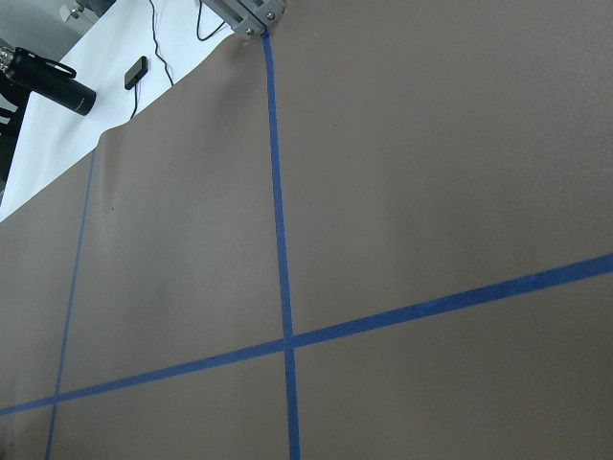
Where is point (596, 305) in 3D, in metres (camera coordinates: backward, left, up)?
(-0.244, -0.160, -0.042)

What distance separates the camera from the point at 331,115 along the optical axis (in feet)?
1.369

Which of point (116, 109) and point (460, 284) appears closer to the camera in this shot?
point (460, 284)

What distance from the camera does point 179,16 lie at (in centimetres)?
94.6

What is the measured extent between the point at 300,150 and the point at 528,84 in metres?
0.203

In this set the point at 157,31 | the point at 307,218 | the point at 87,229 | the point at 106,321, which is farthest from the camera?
the point at 157,31

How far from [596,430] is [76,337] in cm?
59.0

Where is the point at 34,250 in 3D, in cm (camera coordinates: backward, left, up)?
(-77.7, 47.9, -3.9)

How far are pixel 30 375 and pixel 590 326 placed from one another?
707 mm

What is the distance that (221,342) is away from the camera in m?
0.418

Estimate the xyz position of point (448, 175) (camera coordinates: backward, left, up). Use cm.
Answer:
(-32.3, -10.4, 3.8)

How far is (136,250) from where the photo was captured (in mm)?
564

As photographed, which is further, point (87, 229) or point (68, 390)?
point (87, 229)

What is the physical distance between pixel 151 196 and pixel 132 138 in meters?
0.140

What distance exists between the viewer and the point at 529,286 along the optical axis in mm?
268

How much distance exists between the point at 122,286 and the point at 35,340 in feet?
0.747

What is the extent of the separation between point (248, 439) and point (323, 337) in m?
0.108

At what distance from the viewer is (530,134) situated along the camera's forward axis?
0.295 metres

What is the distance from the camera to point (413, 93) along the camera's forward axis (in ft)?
1.198

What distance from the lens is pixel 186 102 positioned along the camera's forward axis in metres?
0.597

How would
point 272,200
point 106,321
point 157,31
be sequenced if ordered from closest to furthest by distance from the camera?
point 272,200
point 106,321
point 157,31

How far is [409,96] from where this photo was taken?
14.47 inches
